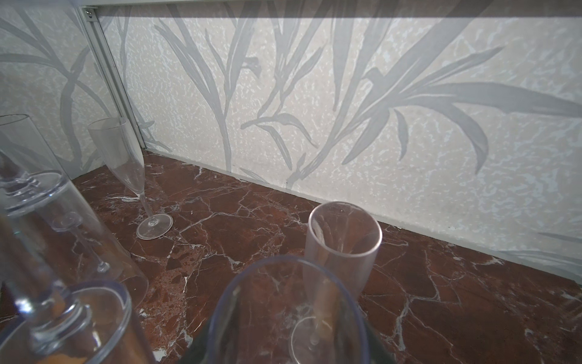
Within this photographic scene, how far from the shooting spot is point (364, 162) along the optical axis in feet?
1.49

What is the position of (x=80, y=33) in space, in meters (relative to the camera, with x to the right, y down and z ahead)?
(-0.560, -0.388, 0.564)

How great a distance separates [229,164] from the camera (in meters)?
0.64

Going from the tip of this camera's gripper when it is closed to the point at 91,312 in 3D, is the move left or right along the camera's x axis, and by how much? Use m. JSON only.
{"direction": "left", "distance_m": 0.081}

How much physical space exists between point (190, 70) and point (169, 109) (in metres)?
0.16

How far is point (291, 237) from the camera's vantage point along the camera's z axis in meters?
0.42

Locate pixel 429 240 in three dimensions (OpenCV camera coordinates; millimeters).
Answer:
(295, 108, 413)

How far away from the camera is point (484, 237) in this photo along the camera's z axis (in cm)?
42.1

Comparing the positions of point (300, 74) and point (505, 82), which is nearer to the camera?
point (505, 82)

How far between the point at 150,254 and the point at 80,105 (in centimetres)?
53.5

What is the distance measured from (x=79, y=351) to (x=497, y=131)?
522 mm

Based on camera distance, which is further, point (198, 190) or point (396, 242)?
point (198, 190)

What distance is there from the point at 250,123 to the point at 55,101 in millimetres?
539

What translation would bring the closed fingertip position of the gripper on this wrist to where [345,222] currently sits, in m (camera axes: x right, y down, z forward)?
(0.053, -0.020, 0.079)

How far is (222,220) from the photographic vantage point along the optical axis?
0.45 m

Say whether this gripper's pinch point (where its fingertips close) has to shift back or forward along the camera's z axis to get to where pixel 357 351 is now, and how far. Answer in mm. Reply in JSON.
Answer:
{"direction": "back", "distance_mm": 30}

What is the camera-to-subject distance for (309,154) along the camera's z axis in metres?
0.50

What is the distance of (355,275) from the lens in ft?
0.49

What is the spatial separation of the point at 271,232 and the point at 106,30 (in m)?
0.70

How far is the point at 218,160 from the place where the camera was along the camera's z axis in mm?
646

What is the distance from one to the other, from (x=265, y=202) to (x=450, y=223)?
0.41 metres

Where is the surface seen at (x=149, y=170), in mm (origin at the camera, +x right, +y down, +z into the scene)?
(-402, -38, 615)

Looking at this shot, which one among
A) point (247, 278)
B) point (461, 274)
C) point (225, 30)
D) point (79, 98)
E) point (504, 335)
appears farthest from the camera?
point (79, 98)

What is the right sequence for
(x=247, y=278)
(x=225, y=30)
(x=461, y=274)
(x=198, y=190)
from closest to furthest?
(x=247, y=278) → (x=461, y=274) → (x=225, y=30) → (x=198, y=190)

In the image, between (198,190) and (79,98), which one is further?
(79,98)

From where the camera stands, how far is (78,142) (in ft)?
2.03

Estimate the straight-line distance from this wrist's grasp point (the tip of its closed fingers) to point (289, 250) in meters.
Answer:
0.31
